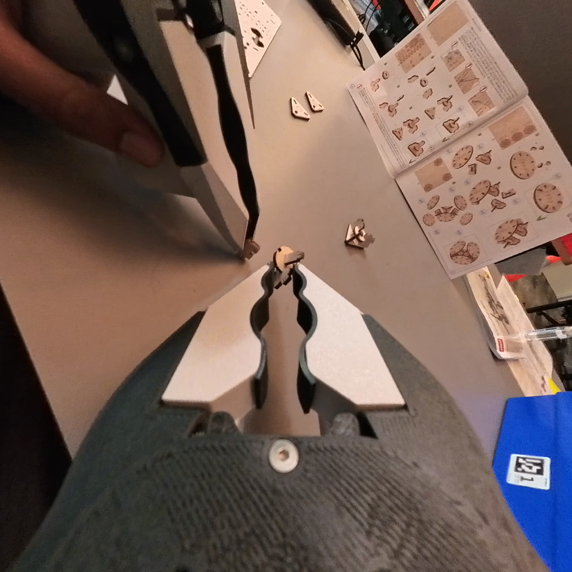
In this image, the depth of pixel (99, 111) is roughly 9.3 centimeters.
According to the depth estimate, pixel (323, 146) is 29.2 centimeters from the camera.
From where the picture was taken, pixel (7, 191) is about 10.8 centimeters away.
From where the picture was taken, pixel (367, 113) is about 39.6 centimeters away.
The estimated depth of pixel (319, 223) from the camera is 23.5 centimeters.
